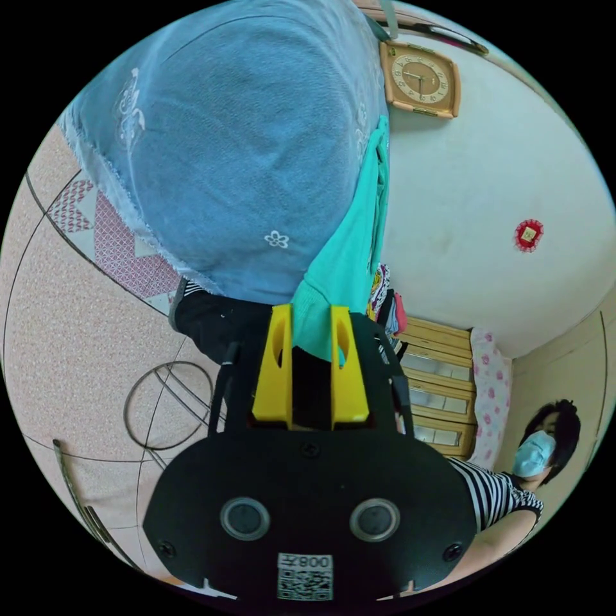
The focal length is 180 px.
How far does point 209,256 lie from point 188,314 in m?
0.311

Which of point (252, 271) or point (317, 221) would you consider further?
point (252, 271)

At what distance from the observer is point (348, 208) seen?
0.179 metres

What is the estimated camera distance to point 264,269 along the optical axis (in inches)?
10.12

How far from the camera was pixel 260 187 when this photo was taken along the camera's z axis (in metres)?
0.127

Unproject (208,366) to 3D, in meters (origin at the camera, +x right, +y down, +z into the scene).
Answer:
(-0.569, 0.297, 0.874)

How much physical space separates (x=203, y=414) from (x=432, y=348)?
2573 mm

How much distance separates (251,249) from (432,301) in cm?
231.0

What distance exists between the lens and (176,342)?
2.145 feet

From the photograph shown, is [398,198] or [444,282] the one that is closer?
[398,198]

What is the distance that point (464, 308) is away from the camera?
173.9 centimetres

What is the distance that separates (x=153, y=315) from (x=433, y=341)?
2.779m

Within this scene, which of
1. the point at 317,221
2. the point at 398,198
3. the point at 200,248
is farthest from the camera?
the point at 398,198

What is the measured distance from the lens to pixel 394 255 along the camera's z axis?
156.9 centimetres

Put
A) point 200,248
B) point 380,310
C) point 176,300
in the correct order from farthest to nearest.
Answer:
point 380,310 > point 176,300 > point 200,248

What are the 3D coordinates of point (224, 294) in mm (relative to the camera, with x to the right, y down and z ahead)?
(-230, -49, 442)

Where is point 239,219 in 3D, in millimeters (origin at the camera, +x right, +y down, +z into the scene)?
(-74, -96, 163)

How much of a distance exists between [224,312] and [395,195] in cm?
134.7

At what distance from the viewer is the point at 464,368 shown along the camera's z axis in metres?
1.823

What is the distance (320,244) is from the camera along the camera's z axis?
0.190 m

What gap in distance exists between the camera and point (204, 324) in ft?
1.262

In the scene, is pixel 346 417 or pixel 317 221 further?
pixel 317 221

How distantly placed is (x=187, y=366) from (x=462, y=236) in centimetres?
205.3
